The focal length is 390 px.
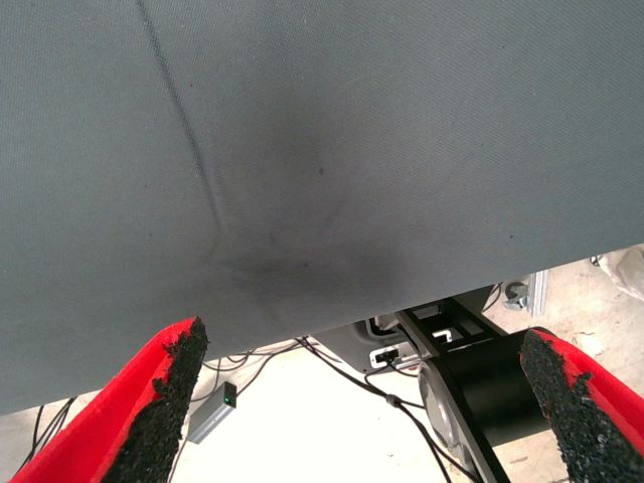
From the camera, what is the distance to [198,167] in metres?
0.149

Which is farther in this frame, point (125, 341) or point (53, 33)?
point (125, 341)

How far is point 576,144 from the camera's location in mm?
170

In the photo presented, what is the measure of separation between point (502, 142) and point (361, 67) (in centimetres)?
6.9

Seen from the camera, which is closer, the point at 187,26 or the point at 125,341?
the point at 187,26

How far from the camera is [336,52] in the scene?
0.456 feet

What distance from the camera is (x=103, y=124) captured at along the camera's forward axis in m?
0.137

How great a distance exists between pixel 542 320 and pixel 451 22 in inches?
47.00

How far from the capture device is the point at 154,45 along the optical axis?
0.422 ft

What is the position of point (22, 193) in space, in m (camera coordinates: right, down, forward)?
(-0.113, -0.019, 0.143)

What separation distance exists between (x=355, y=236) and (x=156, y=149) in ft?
0.285

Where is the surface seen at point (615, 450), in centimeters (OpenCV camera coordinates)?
(4.9, 3.5, 6.7)

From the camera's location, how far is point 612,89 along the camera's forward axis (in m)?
0.162

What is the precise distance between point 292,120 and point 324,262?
63mm

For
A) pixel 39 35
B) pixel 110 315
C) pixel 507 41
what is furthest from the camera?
pixel 110 315

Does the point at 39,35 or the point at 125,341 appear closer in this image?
the point at 39,35

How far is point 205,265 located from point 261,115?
0.067 m

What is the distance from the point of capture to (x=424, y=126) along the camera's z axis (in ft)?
0.513

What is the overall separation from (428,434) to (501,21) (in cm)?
55.7

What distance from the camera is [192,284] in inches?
6.68

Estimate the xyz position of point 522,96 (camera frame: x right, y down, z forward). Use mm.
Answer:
(78, -61, 157)

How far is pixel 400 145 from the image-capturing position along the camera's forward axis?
158 millimetres

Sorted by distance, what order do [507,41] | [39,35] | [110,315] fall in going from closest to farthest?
[39,35] < [507,41] < [110,315]
